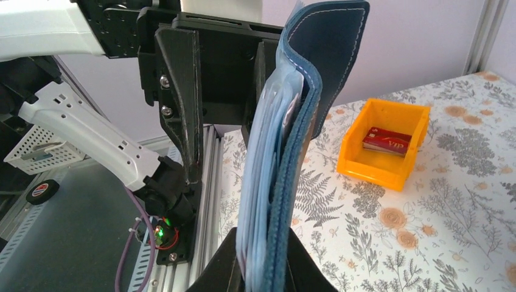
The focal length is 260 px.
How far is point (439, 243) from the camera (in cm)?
39.6
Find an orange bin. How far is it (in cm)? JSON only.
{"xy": [397, 118], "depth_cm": 54.2}
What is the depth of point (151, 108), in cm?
73.1
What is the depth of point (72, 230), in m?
0.604
